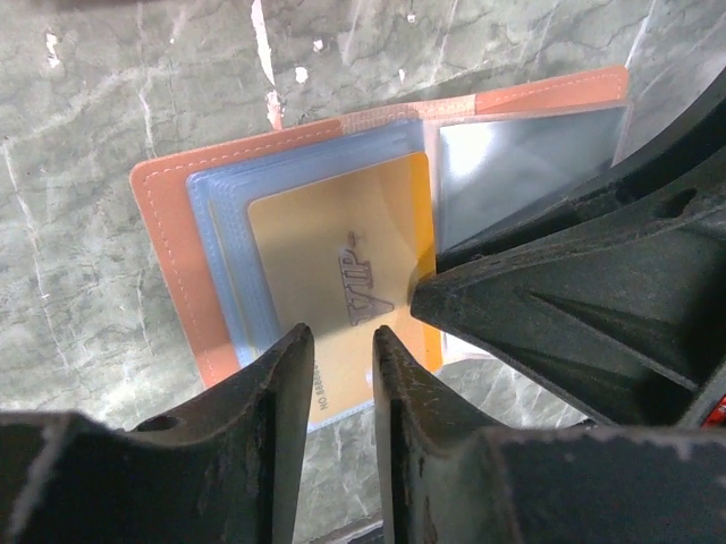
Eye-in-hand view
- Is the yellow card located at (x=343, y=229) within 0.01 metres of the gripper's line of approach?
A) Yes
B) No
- B
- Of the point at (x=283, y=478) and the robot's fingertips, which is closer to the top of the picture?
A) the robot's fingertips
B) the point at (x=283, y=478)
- A
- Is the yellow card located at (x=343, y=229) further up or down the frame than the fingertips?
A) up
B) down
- A
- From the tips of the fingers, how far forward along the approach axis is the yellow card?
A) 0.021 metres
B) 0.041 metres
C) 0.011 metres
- A
